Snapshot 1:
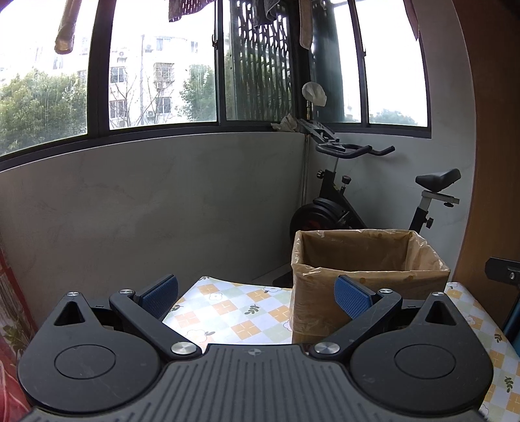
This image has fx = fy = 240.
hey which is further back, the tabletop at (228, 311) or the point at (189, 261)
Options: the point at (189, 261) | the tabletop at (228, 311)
the point at (189, 261)
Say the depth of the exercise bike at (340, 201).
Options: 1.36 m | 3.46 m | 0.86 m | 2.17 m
1.36 m
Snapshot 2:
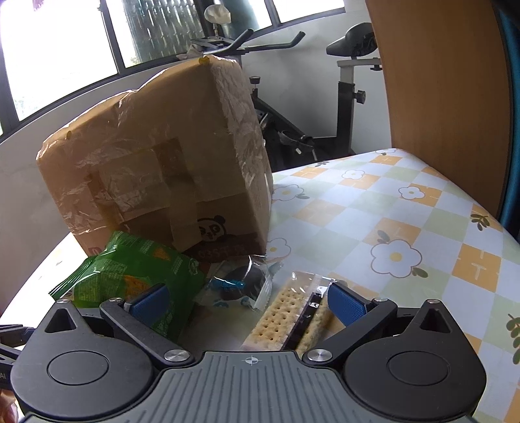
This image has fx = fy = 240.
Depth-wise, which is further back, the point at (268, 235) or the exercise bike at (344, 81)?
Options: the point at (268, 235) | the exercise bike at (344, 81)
the exercise bike at (344, 81)
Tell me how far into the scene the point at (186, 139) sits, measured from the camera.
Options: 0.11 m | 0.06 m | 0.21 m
0.21 m
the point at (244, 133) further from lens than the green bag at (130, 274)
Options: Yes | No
Yes
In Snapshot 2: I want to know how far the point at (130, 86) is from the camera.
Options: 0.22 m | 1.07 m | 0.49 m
1.07 m
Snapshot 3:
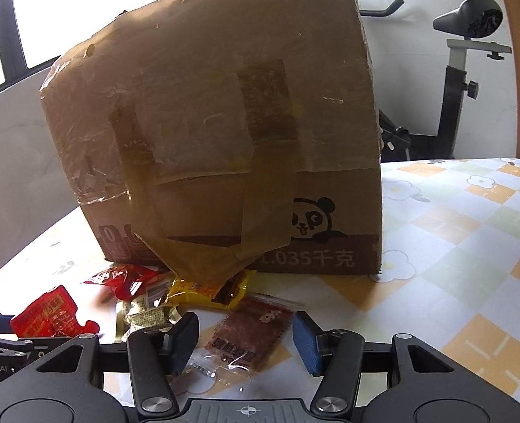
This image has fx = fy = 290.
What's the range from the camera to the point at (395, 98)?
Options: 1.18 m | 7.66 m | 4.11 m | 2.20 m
1.18 m
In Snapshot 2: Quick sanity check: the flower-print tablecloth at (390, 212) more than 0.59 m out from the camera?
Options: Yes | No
No
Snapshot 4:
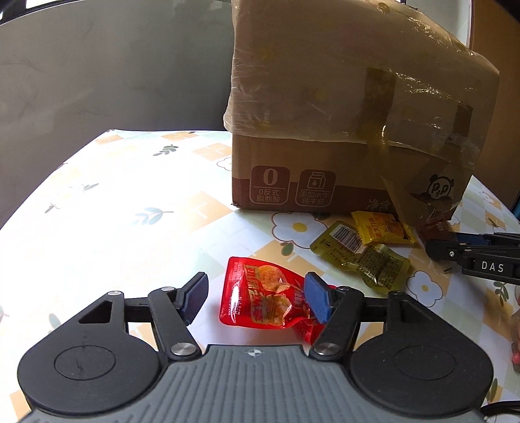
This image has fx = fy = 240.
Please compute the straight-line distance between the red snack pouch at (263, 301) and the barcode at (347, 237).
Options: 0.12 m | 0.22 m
0.12 m
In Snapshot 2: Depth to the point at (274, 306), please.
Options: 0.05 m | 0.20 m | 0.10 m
0.20 m
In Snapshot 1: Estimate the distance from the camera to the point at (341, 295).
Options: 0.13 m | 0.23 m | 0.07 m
0.13 m
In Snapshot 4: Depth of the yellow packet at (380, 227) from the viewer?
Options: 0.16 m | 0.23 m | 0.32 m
0.23 m
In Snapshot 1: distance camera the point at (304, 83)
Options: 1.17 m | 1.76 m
1.76 m
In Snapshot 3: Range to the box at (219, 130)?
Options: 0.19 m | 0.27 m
0.19 m
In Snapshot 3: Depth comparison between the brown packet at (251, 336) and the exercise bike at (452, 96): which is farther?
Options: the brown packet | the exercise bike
the exercise bike
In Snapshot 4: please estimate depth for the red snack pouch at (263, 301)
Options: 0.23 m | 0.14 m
0.14 m
